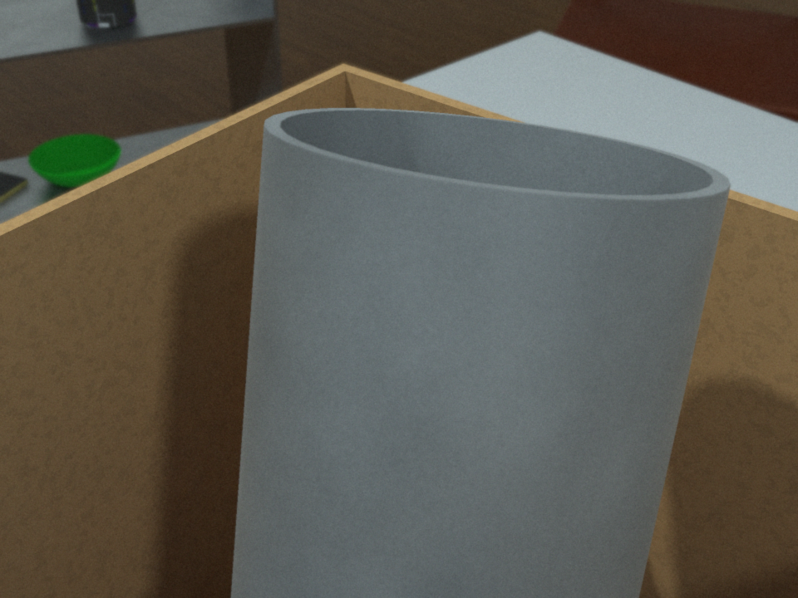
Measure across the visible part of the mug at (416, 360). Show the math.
Real size ≈ 8.1 cm
Opposite edges: (249, 349), (686, 379)
Size in pixels = √((686 − 249)² + (379 − 349)²) = 438 px
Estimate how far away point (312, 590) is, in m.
0.17
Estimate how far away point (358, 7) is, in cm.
304.3
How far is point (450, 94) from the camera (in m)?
0.83
